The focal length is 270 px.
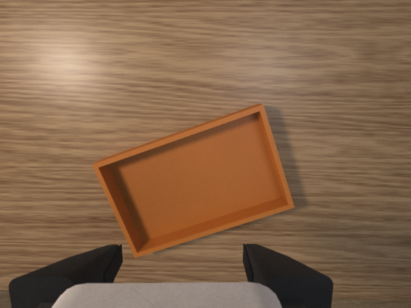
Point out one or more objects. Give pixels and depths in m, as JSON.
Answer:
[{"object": "tray", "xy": [196, 181], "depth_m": 0.305}]

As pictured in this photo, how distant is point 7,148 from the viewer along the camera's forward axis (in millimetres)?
302

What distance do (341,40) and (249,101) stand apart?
0.366 ft

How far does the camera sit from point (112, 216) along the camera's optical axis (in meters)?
0.32

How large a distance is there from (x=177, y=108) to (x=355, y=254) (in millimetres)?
278

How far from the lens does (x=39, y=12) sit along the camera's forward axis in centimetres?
27.1

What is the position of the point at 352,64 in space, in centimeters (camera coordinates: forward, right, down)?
(27.8, 15.5, -9.4)

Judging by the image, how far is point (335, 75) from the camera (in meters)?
0.28

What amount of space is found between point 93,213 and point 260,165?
0.21 m

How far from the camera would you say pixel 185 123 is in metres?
0.29

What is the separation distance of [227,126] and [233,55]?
75mm

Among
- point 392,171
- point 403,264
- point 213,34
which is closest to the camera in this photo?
point 213,34

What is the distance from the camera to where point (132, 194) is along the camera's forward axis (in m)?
0.31

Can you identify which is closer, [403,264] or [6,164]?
[6,164]

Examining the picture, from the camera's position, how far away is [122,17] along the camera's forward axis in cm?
27.1

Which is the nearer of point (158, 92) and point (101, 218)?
point (158, 92)

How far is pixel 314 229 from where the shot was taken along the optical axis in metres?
0.32

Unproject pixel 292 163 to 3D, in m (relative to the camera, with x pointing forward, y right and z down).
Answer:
(0.302, 0.099, 0.011)
